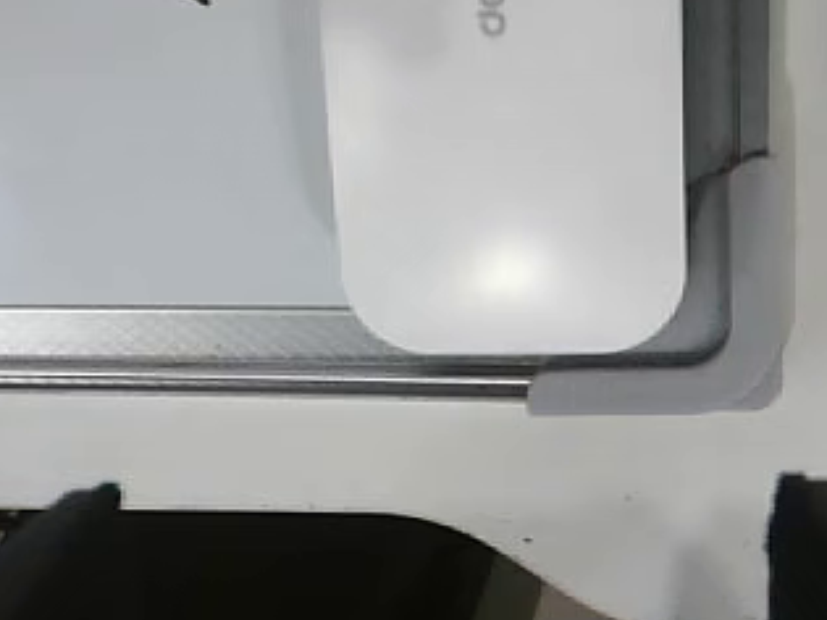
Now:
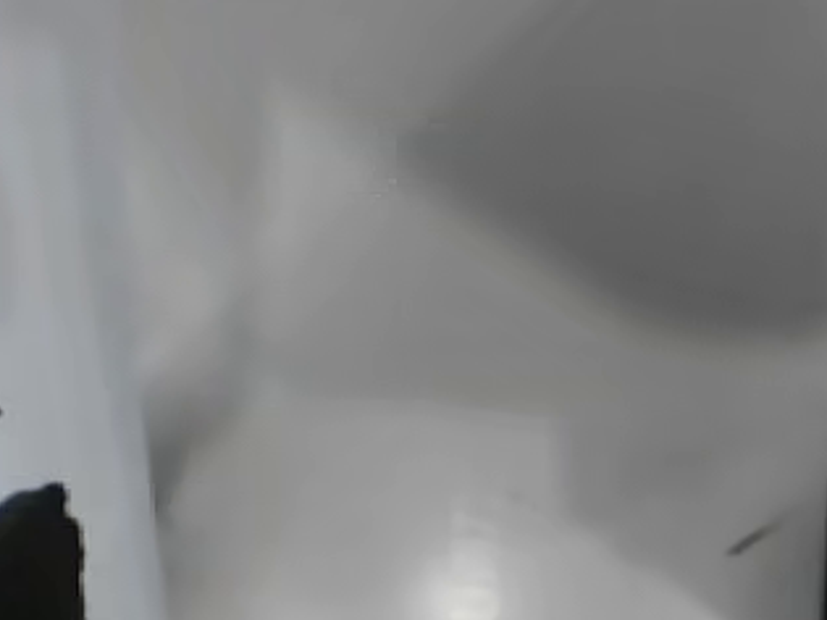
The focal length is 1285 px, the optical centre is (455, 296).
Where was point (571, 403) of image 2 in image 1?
out of view
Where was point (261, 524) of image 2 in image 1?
out of view
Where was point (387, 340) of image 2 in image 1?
out of view
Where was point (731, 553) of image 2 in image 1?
out of view
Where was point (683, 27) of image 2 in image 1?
out of view
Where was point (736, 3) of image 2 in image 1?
out of view
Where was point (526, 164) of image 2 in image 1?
out of view
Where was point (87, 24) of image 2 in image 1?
out of view
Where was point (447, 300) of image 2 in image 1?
out of view
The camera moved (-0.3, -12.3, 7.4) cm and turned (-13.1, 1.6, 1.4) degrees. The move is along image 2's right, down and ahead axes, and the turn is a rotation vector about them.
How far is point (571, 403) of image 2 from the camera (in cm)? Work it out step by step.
In image 1: out of view, so can't triangulate
Estimated depth: about 10.5 cm
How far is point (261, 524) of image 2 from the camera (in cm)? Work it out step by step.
In image 1: out of view, so can't triangulate
Estimated depth: about 11.3 cm
